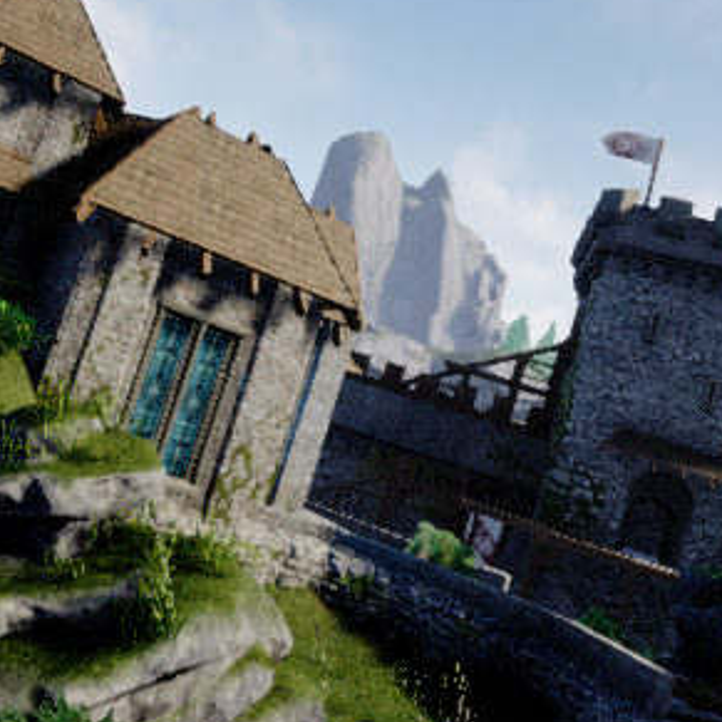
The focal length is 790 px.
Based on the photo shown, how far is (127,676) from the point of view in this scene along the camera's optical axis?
366 inches

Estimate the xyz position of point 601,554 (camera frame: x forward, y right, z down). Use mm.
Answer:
(37553, 10179, 8196)

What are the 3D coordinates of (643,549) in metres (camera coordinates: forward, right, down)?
(47.77, 15.18, 10.07)

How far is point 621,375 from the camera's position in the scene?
4110 cm

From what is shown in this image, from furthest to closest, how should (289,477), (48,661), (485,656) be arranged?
(289,477) → (485,656) → (48,661)

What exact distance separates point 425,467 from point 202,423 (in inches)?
1074

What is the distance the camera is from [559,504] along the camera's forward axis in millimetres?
40775

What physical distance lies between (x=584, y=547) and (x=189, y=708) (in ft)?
99.5

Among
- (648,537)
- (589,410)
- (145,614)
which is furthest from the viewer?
(648,537)

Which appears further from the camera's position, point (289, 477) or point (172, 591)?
point (289, 477)

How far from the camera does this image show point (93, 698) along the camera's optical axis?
901cm

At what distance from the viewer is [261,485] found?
18.7 m

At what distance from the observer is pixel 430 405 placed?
4356 cm

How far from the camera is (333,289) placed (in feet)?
61.8

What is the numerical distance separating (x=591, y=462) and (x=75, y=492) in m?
33.7

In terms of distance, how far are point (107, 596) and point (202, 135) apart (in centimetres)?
1150

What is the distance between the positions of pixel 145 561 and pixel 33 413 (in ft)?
10.1

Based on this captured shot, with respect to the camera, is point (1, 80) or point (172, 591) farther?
point (1, 80)

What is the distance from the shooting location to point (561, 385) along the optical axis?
153 ft

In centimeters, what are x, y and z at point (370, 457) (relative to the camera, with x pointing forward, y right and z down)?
(4393, 25, 499)

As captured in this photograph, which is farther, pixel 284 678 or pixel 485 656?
pixel 485 656

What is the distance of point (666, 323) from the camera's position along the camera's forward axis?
41129 millimetres

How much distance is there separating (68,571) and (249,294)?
809 cm
